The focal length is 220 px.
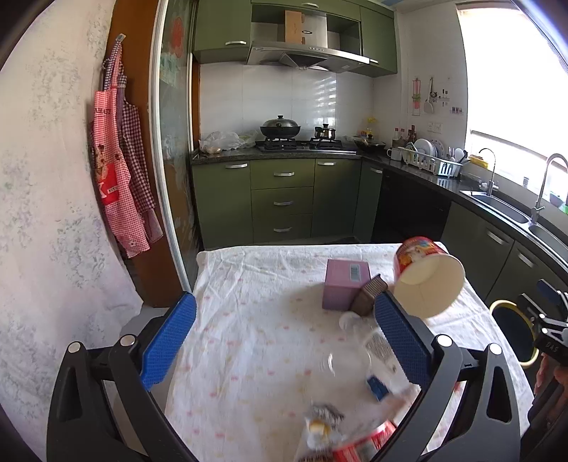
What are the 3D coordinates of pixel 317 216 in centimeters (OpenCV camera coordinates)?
(27.6, -13.8, 170.8)

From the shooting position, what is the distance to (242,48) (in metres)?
1.130

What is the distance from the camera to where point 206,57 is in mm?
1239

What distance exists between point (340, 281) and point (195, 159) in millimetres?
1316

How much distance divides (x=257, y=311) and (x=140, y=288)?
1090 mm

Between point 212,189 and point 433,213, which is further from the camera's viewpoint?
point 212,189

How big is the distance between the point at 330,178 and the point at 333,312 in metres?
1.376

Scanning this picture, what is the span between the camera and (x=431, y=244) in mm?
314

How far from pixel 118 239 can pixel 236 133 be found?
135.2cm

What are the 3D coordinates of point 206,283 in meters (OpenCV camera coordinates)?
(-0.148, 0.094, 0.400)

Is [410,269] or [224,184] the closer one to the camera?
[410,269]

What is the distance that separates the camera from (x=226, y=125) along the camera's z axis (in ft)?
5.552

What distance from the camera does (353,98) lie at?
1790mm

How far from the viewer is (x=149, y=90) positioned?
23.54 inches

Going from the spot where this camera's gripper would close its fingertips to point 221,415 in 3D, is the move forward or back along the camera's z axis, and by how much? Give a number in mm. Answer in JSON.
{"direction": "forward", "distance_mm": 59}

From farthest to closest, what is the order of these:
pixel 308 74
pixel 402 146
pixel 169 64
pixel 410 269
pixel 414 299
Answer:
pixel 308 74, pixel 402 146, pixel 169 64, pixel 414 299, pixel 410 269

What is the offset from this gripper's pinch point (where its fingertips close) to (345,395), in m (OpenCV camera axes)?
(0.082, 0.172, 0.086)

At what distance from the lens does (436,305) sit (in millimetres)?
309

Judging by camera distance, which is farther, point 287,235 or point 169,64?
point 287,235

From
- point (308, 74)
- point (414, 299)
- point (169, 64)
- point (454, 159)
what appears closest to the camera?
point (414, 299)

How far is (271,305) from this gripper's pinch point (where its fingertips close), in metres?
0.248

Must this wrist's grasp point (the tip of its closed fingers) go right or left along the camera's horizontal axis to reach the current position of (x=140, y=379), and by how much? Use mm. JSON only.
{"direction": "left", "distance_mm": 43}

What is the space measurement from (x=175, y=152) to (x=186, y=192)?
1.039ft

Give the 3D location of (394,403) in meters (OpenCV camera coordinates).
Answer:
(0.147, 0.220, 0.193)

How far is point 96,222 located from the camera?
0.650 m

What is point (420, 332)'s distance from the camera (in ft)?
0.222

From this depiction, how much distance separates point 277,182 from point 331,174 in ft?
1.353
